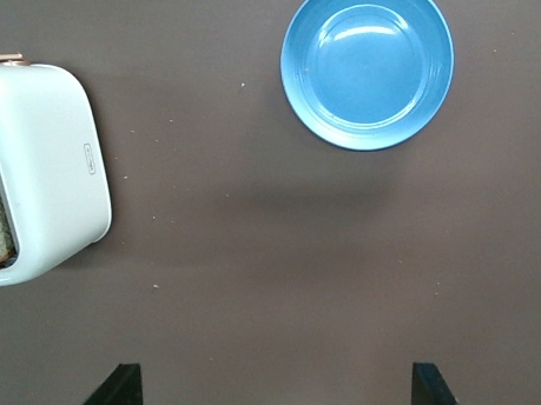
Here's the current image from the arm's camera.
Q1. Hit the toaster from its left side, as seen in the image: would it move toward the picture's middle?
a. yes b. no
A1. a

Q2. To move the toaster off the picture by the shortest route, should it be slid left or right?
a. right b. left
A2. b

